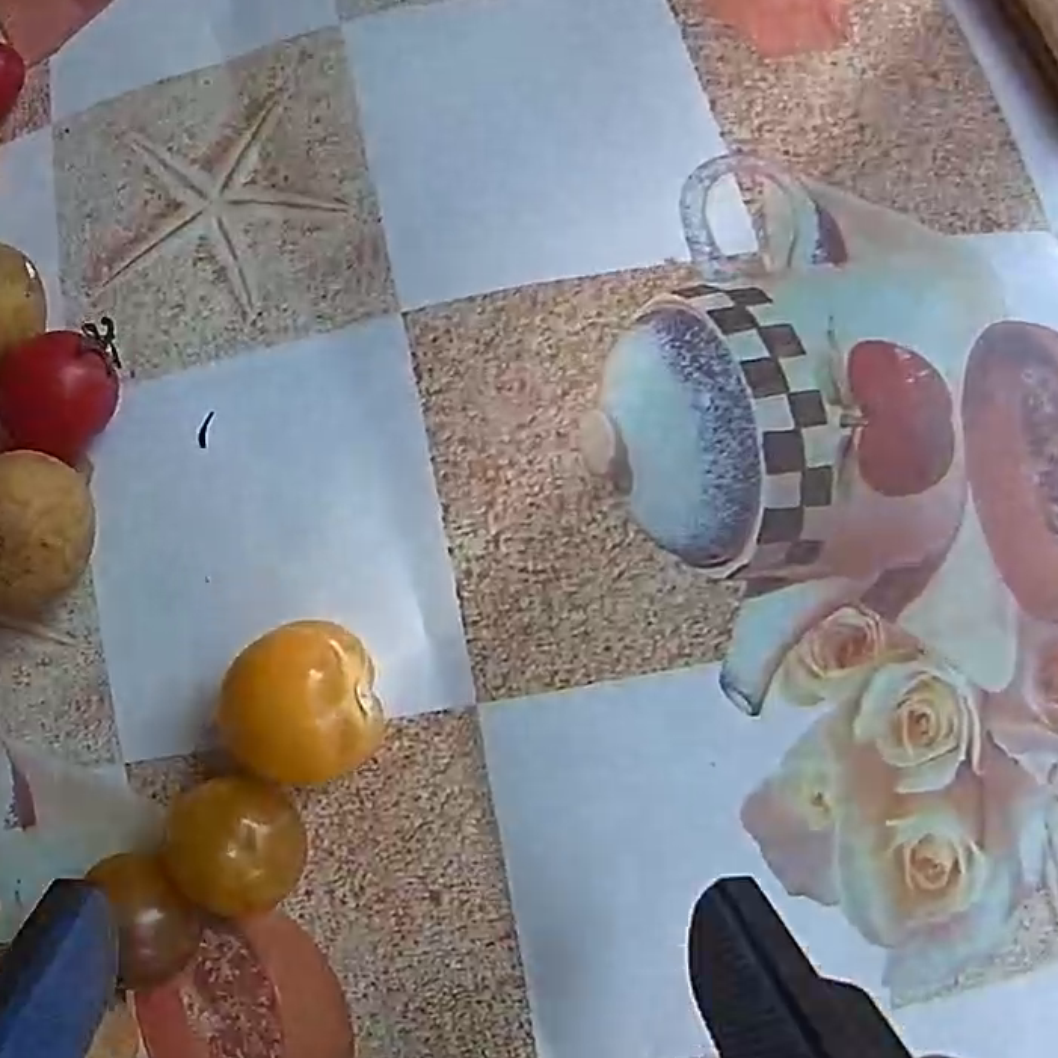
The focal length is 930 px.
To shift a zoomed-in viewing window from the yellow tomato at (301, 716) over to the red tomato at (58, 382), would the window move right or left?
Left
If the yellow tomato at (301, 716) tows the red tomato at (58, 382) behind it, which way is the pair heading in the image, right or left?
Right
Reading the image line by line, starting at the top like a page of text, which of the red tomato at (58, 382) or the yellow tomato at (301, 716) comes earlier?
The red tomato
